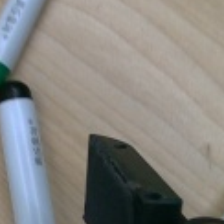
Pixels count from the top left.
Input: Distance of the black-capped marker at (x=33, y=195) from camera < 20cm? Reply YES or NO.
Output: YES
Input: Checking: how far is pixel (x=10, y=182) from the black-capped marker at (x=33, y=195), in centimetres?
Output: ~1.1cm
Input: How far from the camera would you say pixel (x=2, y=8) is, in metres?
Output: The depth is 0.174m.
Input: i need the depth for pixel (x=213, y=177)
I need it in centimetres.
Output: Somewhere near 17.2cm.
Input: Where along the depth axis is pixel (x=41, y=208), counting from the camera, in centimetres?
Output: Around 14.1cm.
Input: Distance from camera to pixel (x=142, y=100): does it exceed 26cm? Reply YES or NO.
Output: NO
